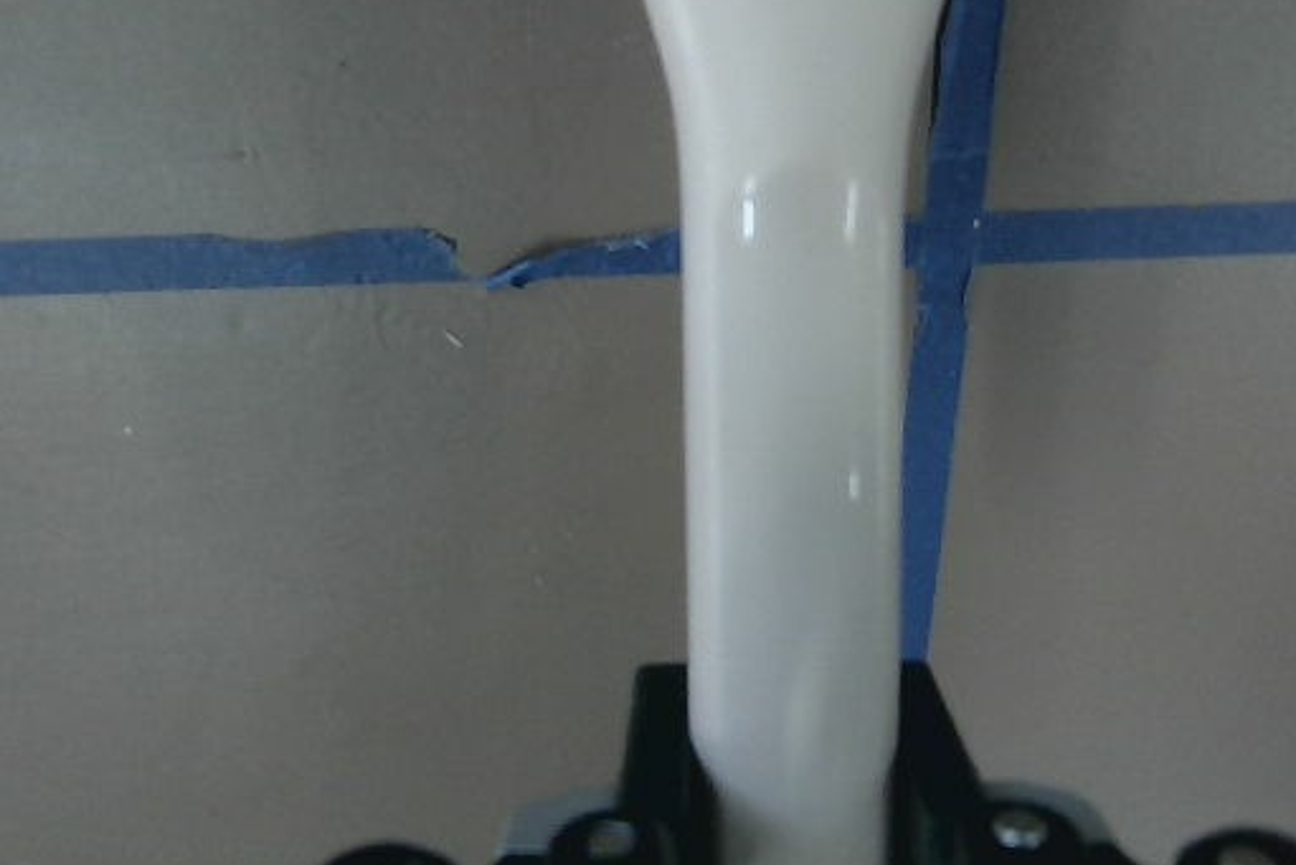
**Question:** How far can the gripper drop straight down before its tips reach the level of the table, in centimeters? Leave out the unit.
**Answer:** 6.7

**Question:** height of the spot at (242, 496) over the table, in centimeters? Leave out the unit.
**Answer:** 0.0

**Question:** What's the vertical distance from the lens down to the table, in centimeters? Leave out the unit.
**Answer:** 17.8

